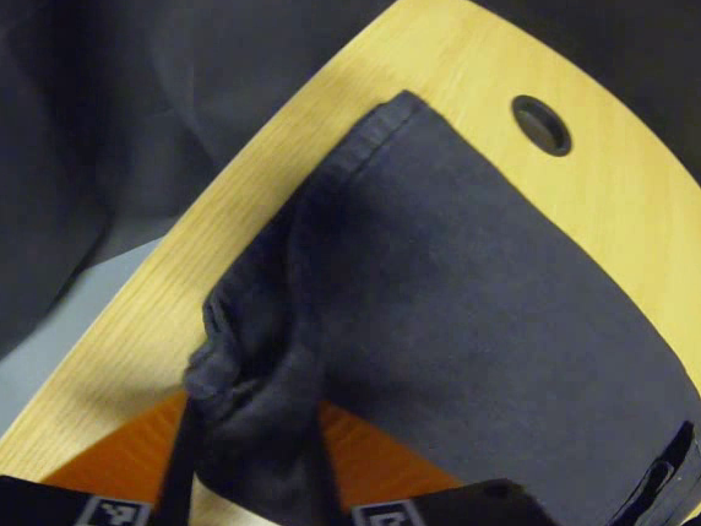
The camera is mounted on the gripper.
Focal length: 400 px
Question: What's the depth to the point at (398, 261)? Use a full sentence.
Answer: The point at (398, 261) is at a depth of 17cm.

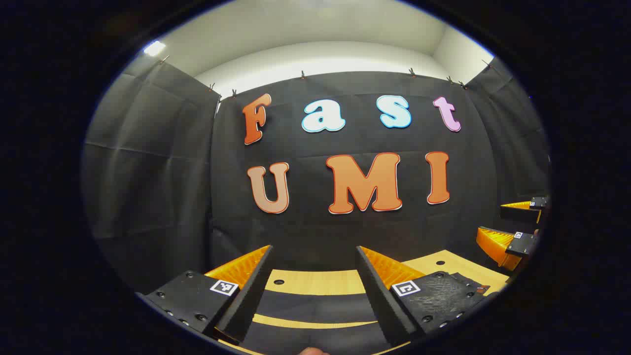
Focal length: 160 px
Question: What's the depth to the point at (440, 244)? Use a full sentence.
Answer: The point at (440, 244) is at a depth of 68cm.

